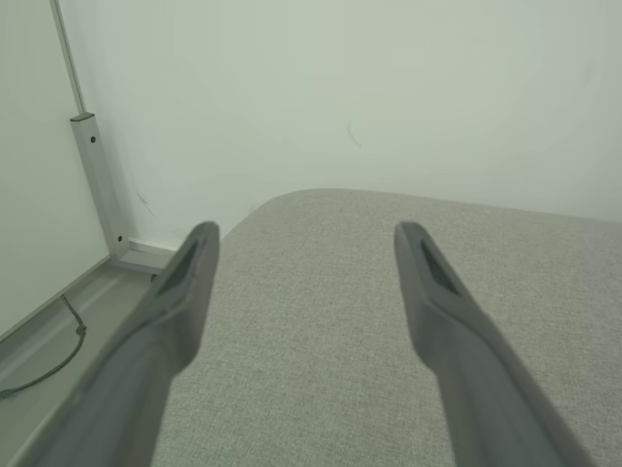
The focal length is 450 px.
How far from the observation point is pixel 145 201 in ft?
2.905

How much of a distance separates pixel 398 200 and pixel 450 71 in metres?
0.213

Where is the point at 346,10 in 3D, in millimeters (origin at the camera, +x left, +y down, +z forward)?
(-49, -313, 602)

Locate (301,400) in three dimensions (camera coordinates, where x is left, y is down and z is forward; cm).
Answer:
(0.6, 10.6, 28.3)

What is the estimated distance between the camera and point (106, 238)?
870 mm

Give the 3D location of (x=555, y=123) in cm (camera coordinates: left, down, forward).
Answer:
(-32.4, -14.7, 57.9)

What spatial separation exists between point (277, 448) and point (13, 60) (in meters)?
0.716

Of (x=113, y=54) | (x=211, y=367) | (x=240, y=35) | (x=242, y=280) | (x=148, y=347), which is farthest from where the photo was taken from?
(x=113, y=54)

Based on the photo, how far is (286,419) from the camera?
27.3 cm

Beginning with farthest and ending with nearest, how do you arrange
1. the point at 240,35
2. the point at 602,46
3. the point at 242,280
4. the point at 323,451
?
the point at 240,35 → the point at 602,46 → the point at 242,280 → the point at 323,451

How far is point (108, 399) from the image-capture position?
0.212ft

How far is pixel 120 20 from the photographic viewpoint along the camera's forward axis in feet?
2.377

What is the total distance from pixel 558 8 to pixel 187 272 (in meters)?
0.613

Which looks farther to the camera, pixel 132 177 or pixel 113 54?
pixel 132 177

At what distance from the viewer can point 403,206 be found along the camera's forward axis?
506 millimetres

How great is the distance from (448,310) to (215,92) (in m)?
0.716

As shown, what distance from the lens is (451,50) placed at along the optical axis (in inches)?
22.93

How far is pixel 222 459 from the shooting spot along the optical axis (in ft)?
0.837

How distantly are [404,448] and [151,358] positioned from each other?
0.722 ft

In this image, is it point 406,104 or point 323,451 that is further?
point 406,104

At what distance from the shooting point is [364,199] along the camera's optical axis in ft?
1.728

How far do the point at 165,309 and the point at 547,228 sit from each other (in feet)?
1.474
